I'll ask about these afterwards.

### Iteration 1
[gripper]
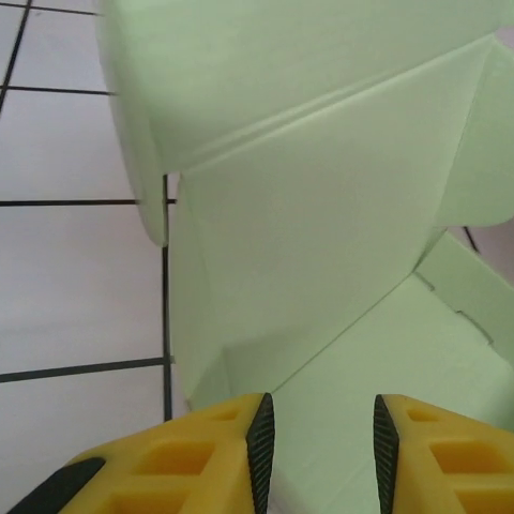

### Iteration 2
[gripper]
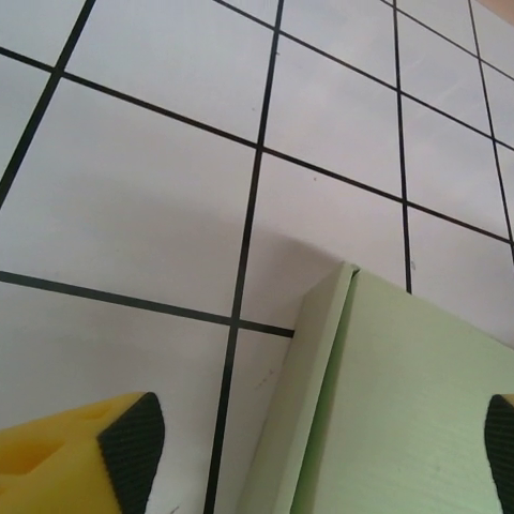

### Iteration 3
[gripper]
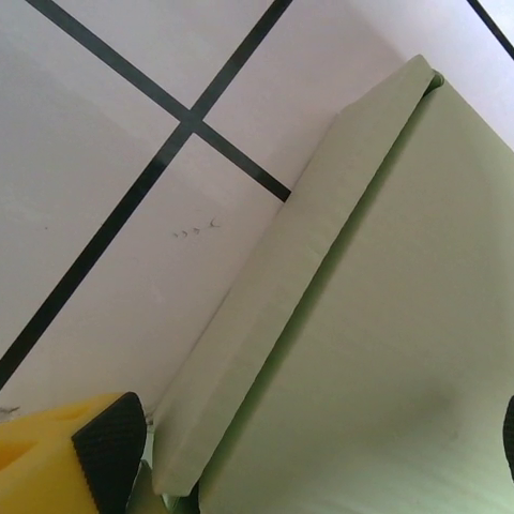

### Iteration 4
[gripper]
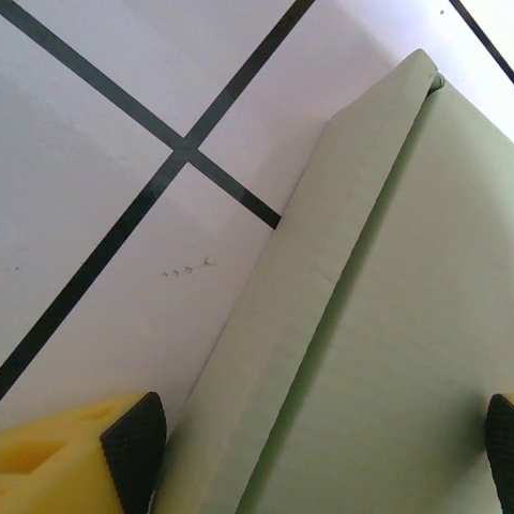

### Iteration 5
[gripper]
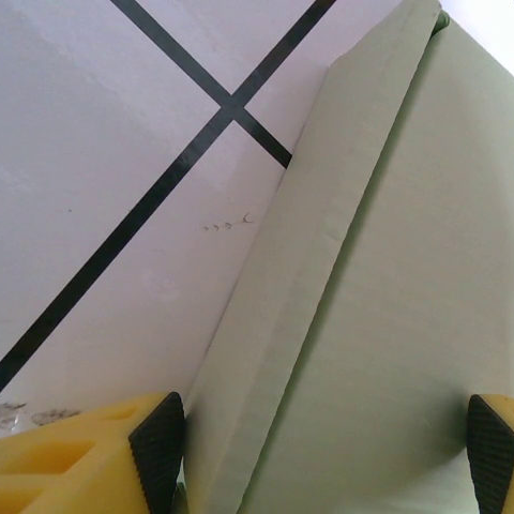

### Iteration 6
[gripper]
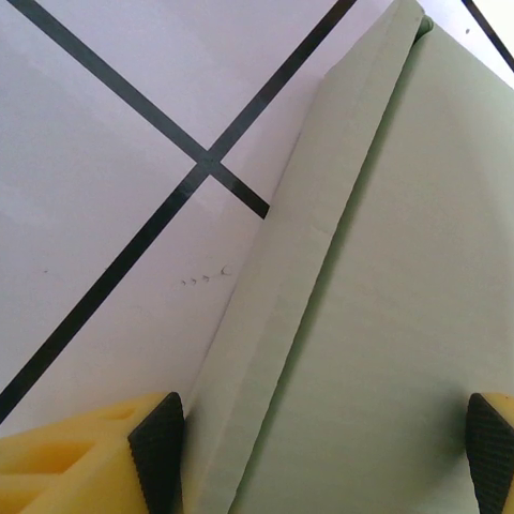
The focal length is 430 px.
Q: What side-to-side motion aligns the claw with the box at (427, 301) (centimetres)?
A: Right by 2.2 centimetres
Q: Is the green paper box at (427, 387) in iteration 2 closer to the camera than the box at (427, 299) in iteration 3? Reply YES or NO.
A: NO
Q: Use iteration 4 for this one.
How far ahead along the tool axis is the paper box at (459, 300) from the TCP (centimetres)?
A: Approximately 1.0 centimetres
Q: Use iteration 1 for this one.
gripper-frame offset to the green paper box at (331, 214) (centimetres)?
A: Right by 0.3 centimetres, up by 2.4 centimetres, forward by 6.2 centimetres
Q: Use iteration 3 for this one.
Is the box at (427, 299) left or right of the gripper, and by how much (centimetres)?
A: Right by 2.2 centimetres
